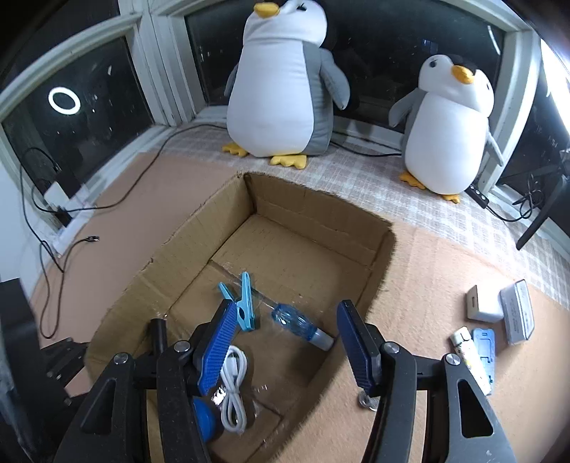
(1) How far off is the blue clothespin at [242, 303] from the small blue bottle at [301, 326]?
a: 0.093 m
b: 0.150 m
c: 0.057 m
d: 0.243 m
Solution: c: 0.057 m
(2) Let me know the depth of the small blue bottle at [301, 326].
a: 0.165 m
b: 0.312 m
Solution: a: 0.165 m
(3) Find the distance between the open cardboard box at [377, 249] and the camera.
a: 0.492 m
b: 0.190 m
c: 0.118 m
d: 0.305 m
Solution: b: 0.190 m
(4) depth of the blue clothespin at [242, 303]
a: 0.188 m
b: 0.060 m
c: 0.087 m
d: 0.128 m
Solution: a: 0.188 m
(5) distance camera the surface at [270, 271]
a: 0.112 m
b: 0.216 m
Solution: b: 0.216 m
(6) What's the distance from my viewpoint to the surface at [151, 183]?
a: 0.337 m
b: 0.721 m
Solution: a: 0.337 m
